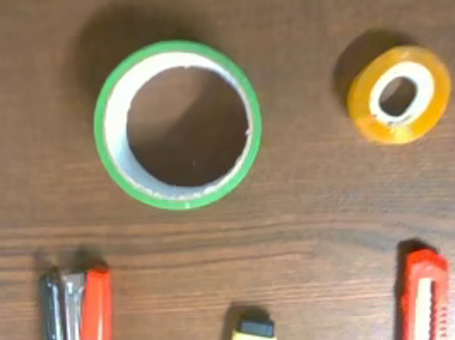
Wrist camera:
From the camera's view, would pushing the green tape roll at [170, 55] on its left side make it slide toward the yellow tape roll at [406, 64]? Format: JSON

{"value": "yes"}

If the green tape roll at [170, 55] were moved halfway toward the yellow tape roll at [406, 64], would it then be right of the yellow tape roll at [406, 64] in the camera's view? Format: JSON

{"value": "no"}

